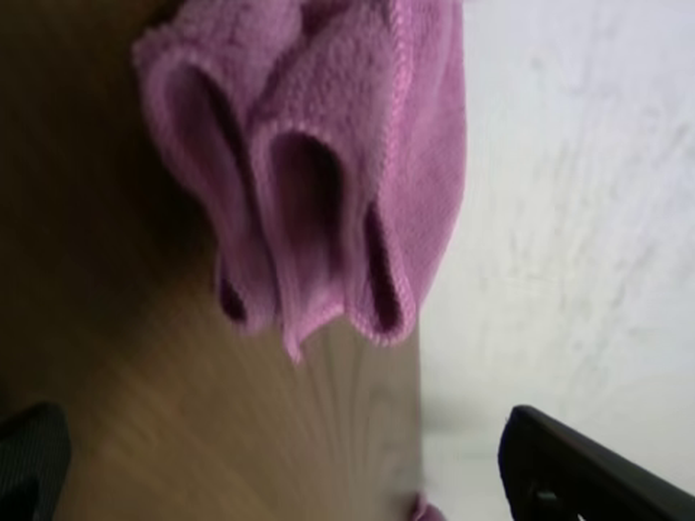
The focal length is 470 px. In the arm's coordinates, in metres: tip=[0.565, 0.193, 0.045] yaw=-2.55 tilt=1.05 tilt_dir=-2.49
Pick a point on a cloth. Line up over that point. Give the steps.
Cloth: at (306, 159)
Spot straight below the gripper: (97, 350)
Gap right in the image ≈ 0.034 m
Gap up in the image ≈ 0.047 m
Image right, in the arm's axes = (cos(yaw), sin(yaw)) = (cos(-2.55), sin(-2.55)) = (-0.830, -0.558)
Image up, in the arm's axes = (-sin(yaw), cos(yaw)) = (0.558, -0.830)
Move = gap right × image right + gap up × image up = 0.034 × (-0.830, -0.558) + 0.047 × (0.558, -0.830) = (-0.002, -0.058) m
Target = tip + move = (0.565, 0.193) + (-0.002, -0.058) = (0.563, 0.135) m
Length of the move = √((-0.002)² + (-0.058)²) = 0.058 m
Already lined up (within 0.02 m)? 0.058 ≥ 0.02, so no
